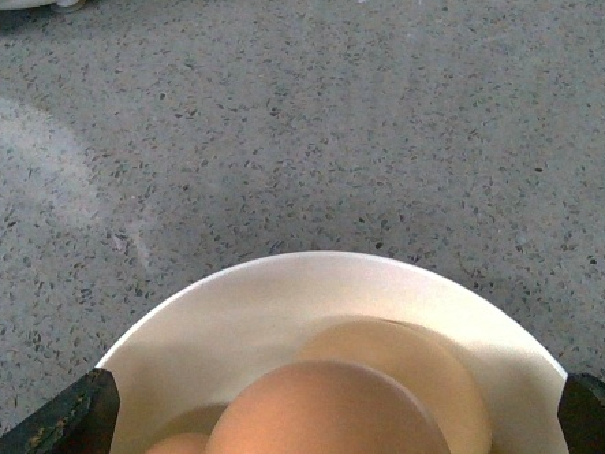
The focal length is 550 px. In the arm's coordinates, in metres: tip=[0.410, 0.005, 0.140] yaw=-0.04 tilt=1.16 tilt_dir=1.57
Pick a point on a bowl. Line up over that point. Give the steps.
Bowl: pixel (238, 323)
Going straight down, the gripper lands at: (329, 387)
Gap right in the picture ≈ -0.022 m
Gap up in the picture ≈ 0.029 m
Picture right, in the arm's axes = (cos(yaw), sin(yaw)) = (cos(-0.04), sin(-0.04)) = (0.999, -0.040)
Picture up, in the arm's axes = (-sin(yaw), cos(yaw)) = (0.040, 0.999)
Move = gap right × picture right + gap up × picture up = -0.022 × (0.999, -0.040) + 0.029 × (0.040, 0.999) = (-0.021, 0.030) m
Target = tip + move = (0.410, 0.005) + (-0.021, 0.030) = (0.389, 0.035) m
Length of the move = √((-0.021)² + 0.030²) = 0.037 m
Already lined up (within 0.02 m)? 0.037 ≥ 0.02, so no
